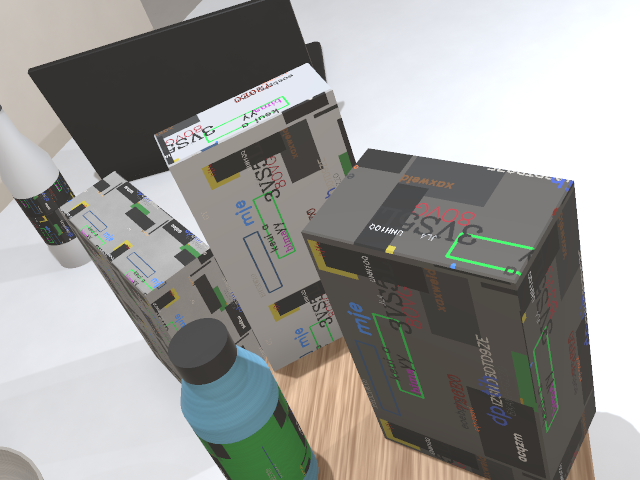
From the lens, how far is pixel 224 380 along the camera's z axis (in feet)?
1.241

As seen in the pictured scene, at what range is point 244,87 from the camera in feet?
3.276

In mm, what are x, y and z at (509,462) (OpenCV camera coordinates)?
(93, 109, 393)

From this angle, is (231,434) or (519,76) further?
(519,76)

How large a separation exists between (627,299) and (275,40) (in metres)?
0.494

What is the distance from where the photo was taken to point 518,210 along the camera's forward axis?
1.048 feet

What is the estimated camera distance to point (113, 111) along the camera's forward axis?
1005mm

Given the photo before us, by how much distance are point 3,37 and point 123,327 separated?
725mm

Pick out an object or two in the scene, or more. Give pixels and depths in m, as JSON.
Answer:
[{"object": "laptop", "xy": [169, 80], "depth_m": 0.979}, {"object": "box", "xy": [266, 201], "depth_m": 0.437}]

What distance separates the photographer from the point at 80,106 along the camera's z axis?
3.261 feet

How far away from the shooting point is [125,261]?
24.46 inches

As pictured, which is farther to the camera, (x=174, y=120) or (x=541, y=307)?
(x=174, y=120)

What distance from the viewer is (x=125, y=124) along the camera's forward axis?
1.022m

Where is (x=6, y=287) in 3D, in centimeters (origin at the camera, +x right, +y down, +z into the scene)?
(-39.1, 5.9, 100.3)

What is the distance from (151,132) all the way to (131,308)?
37.0 cm

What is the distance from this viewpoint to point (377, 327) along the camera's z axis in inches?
14.59

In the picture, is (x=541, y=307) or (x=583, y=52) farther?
(x=583, y=52)

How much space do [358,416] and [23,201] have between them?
0.597m
